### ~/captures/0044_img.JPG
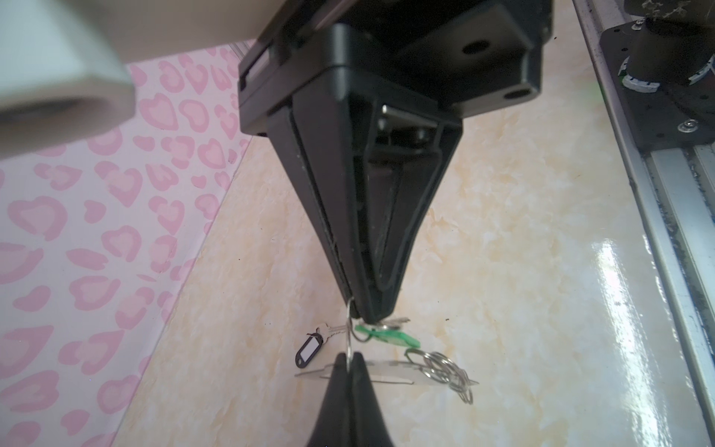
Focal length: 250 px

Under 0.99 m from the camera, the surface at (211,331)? Yes
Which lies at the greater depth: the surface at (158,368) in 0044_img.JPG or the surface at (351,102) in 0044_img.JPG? The surface at (158,368) in 0044_img.JPG
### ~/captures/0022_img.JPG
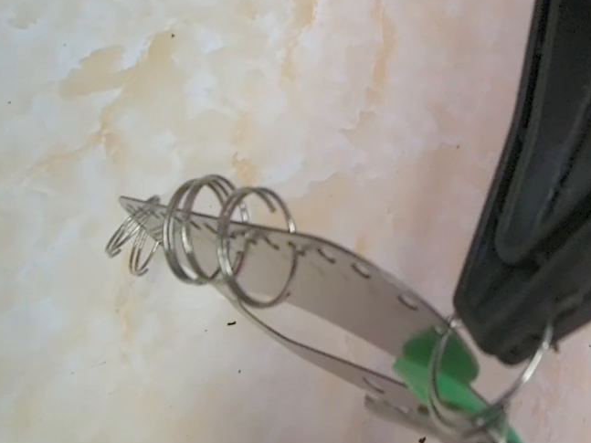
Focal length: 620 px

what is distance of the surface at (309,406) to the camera 0.324 m
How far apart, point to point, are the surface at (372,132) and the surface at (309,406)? 0.133 m
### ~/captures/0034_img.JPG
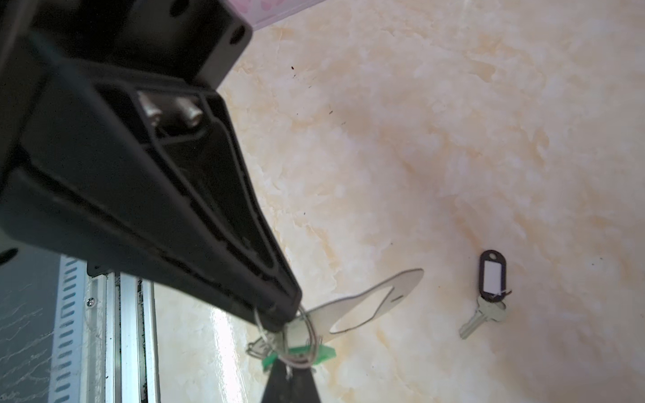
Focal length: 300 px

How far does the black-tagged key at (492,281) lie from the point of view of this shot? 0.306 m
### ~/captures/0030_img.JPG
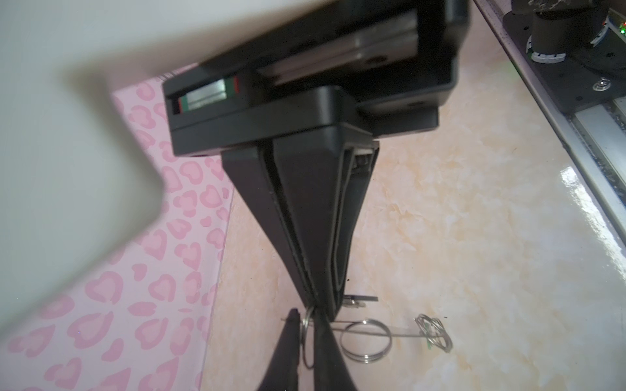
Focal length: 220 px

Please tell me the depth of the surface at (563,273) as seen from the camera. 0.230 m
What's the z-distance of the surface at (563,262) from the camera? 0.233 m
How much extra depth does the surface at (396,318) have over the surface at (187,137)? 0.231 m
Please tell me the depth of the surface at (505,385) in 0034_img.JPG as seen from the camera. 0.274 m
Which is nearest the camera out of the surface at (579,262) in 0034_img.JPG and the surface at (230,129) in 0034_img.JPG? The surface at (230,129) in 0034_img.JPG
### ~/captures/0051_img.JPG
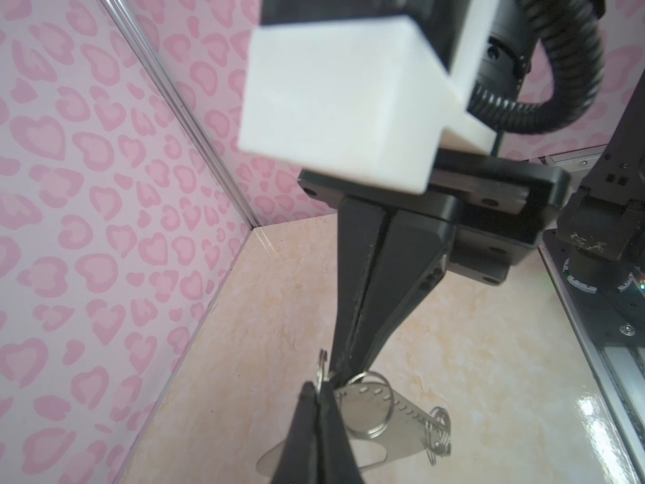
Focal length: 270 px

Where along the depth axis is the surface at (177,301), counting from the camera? 0.648 m
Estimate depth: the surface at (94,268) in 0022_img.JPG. 0.285 m
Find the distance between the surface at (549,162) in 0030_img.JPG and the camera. 0.267 m
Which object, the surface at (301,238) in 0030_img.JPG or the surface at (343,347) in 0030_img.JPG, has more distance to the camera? The surface at (343,347) in 0030_img.JPG
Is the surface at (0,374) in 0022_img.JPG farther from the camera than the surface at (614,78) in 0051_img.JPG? No
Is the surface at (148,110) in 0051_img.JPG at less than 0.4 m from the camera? No
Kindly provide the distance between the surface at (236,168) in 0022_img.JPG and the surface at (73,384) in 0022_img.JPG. 0.100 m
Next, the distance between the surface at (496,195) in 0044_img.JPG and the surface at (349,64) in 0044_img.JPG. 0.326 m
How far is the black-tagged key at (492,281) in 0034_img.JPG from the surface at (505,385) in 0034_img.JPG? 0.082 m
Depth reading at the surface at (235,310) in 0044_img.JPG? 0.437 m
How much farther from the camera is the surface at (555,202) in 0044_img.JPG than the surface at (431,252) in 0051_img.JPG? 0.190 m
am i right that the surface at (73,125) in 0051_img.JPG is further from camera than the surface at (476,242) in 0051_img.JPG Yes
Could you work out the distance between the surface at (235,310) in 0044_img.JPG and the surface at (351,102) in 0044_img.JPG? 0.454 m
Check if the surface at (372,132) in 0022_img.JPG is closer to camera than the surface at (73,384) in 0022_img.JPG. No
